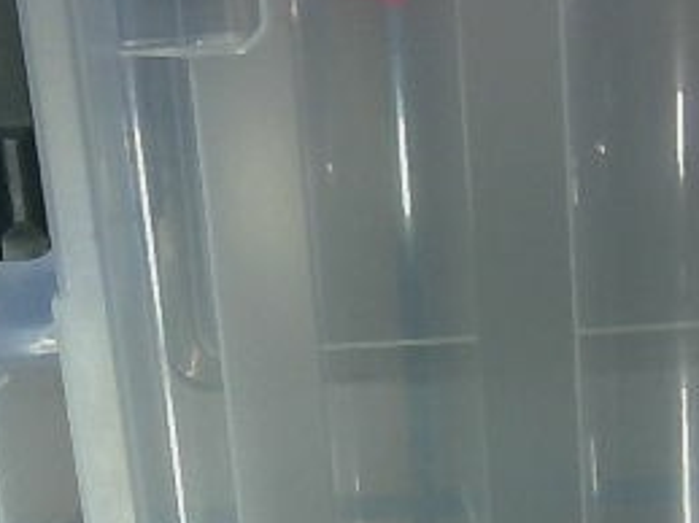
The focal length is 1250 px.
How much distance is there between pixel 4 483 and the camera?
0.989 ft

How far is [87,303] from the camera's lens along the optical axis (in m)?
0.292

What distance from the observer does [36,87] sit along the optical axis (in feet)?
0.937

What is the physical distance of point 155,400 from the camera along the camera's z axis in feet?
0.995

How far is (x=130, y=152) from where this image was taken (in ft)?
0.967

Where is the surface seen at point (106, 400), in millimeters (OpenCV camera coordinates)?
(-58, 33, 296)

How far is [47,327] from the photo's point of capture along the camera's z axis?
30.8cm

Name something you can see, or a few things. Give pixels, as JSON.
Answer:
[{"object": "lid", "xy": [684, 254]}]

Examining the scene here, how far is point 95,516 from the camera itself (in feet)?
0.978

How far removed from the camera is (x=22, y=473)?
0.305m
